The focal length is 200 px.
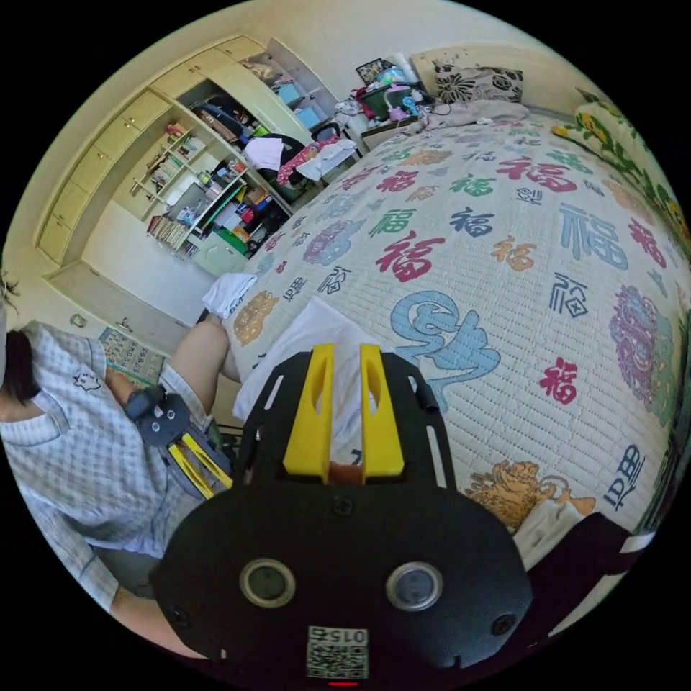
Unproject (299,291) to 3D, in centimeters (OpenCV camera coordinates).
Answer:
(-10.2, -13.0, 42.2)

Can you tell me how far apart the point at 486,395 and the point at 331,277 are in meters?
0.33

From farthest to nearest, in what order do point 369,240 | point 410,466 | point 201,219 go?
point 201,219
point 369,240
point 410,466

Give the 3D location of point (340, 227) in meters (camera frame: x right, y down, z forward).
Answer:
(-0.017, -0.310, 0.457)

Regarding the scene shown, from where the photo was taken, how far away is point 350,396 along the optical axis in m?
0.25

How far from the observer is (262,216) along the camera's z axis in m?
1.84

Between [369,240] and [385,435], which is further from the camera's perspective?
[369,240]

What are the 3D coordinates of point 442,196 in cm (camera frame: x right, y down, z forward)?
(19.2, -31.2, 31.1)

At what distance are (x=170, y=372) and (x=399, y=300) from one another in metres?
0.59

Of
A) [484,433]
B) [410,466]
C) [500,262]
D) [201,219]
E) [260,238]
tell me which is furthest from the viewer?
[260,238]

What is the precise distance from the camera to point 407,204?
361mm

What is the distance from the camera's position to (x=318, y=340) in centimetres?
32.3

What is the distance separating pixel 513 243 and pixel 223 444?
67.8 centimetres

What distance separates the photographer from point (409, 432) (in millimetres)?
69

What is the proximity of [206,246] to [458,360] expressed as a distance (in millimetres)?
2299

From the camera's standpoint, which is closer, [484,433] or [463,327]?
[484,433]

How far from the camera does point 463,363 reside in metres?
0.19

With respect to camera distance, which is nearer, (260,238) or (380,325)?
(380,325)

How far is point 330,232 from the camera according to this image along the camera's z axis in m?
0.47

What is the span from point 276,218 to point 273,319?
6.469 ft

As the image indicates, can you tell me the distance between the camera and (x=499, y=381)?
166mm

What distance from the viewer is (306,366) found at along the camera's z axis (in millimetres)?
98

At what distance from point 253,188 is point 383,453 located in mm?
2524
